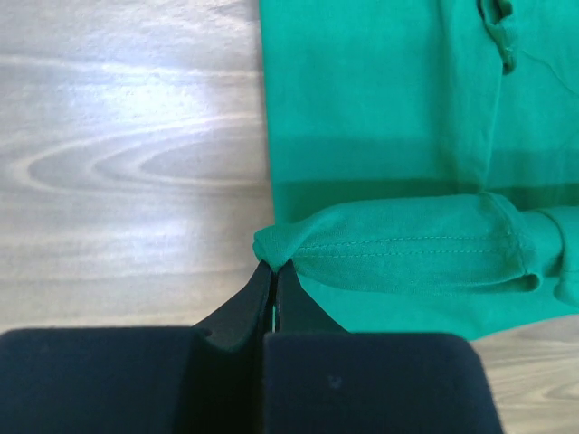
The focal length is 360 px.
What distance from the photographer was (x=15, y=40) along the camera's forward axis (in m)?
0.16

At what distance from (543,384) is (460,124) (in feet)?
0.81

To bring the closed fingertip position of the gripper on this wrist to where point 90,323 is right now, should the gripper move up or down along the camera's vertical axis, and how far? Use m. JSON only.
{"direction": "down", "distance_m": 0.047}

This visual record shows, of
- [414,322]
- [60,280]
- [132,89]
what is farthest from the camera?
[414,322]

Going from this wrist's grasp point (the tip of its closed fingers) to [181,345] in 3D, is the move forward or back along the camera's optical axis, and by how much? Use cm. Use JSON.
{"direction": "back", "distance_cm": 11.6}

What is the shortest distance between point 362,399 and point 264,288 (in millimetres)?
77

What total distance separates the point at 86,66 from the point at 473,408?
0.21m

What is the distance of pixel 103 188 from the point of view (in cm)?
19.2

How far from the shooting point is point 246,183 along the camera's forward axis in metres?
0.20

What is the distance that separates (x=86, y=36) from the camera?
16.8 cm

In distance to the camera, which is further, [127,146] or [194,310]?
[194,310]

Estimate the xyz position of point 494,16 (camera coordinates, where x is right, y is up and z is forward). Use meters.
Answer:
(0.109, 0.111, 0.188)

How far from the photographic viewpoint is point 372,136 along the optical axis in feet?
0.66

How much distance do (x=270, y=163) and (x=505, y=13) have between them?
150mm

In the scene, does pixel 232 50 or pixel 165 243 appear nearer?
pixel 232 50

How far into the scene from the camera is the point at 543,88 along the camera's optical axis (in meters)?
0.21

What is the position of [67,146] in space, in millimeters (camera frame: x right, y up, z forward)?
(-117, 40, 183)

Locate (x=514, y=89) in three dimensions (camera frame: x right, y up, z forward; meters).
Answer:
(0.131, 0.079, 0.207)

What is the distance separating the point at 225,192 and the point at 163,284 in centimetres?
7.0

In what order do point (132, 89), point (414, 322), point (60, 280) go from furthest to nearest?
point (414, 322)
point (60, 280)
point (132, 89)

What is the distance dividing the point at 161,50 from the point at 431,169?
16.2 centimetres

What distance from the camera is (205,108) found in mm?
187

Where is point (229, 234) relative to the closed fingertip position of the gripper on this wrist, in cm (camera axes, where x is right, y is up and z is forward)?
(-3.2, 0.9, 6.3)

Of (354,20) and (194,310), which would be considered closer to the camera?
(354,20)

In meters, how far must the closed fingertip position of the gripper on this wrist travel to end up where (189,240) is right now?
0.08

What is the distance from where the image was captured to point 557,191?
0.750 feet

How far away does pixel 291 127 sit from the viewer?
0.19m
